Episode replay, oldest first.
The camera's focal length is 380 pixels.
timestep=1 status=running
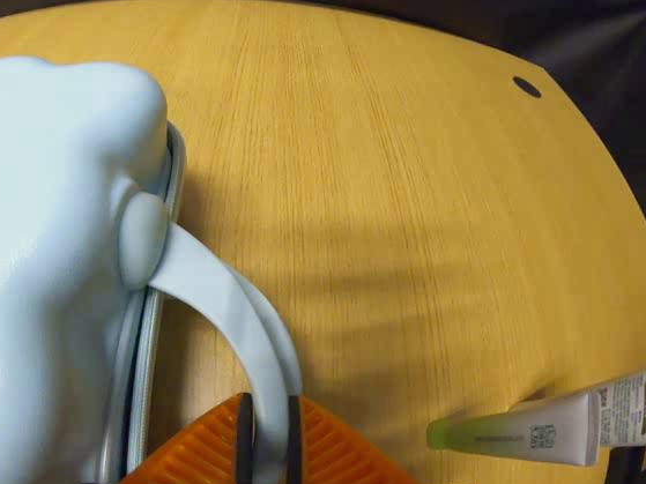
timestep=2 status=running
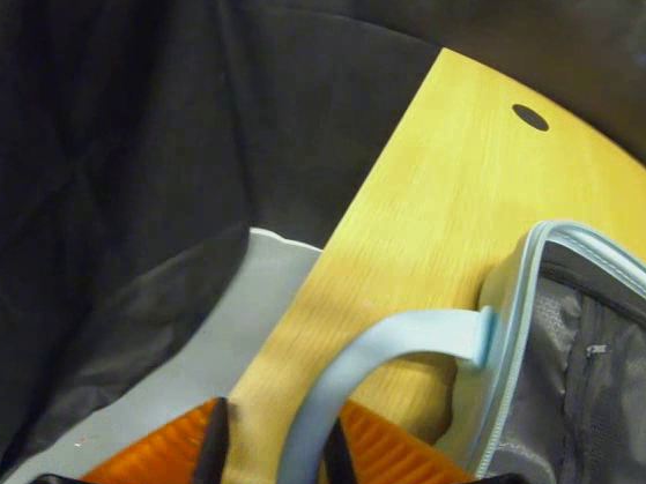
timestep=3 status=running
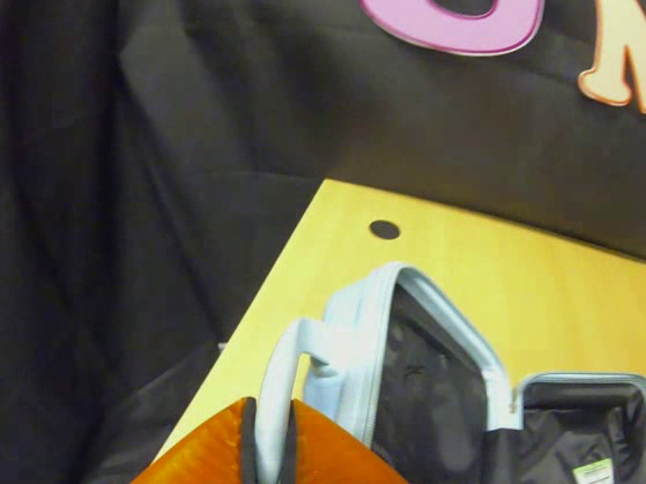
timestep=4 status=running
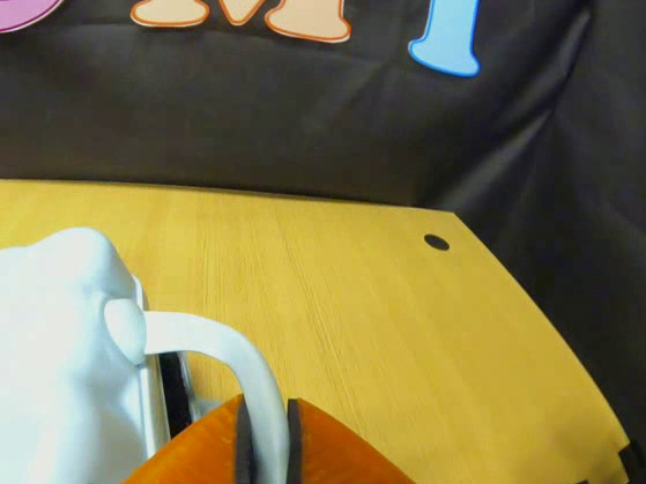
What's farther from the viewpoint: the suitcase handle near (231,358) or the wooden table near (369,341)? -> the wooden table
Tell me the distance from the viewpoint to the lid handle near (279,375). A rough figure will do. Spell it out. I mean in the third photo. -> one hundred thirty-five millimetres
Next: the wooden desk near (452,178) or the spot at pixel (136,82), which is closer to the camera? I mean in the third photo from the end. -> the wooden desk near (452,178)
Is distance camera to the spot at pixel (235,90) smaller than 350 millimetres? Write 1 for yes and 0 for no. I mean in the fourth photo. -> 0
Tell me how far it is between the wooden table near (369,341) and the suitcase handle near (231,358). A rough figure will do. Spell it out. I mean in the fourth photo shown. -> three hundred twenty-two millimetres
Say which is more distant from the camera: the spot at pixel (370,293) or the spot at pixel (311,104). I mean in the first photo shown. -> the spot at pixel (311,104)
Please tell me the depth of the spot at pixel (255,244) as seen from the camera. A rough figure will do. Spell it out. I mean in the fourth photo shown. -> five hundred forty-four millimetres
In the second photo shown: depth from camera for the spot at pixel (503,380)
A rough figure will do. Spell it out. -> one hundred twenty-seven millimetres
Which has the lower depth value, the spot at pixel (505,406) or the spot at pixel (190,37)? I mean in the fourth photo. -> the spot at pixel (505,406)
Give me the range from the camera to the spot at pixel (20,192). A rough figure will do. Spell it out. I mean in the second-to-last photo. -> four hundred six millimetres
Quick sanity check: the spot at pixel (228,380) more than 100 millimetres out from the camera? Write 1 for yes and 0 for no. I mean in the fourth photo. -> 1
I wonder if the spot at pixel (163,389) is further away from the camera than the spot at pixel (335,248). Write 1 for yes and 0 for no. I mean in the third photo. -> 1
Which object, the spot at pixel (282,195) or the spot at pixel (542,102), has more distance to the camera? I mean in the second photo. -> the spot at pixel (282,195)
